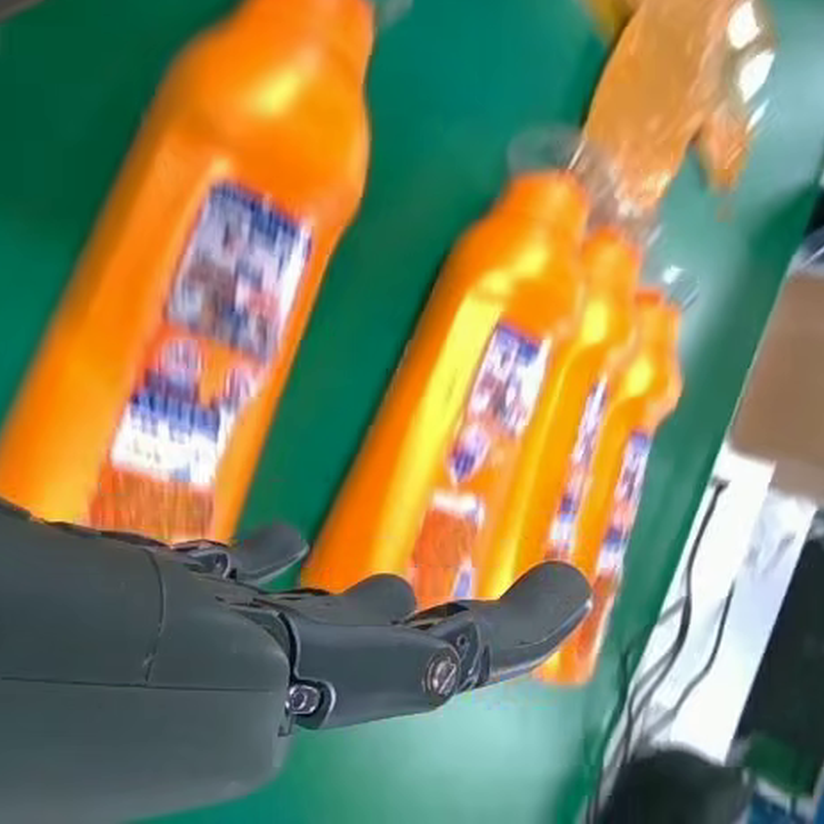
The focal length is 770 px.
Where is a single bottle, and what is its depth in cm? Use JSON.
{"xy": [182, 273], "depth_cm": 24.0}
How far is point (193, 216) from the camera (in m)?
0.241
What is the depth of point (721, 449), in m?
0.781
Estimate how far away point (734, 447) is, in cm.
78.9
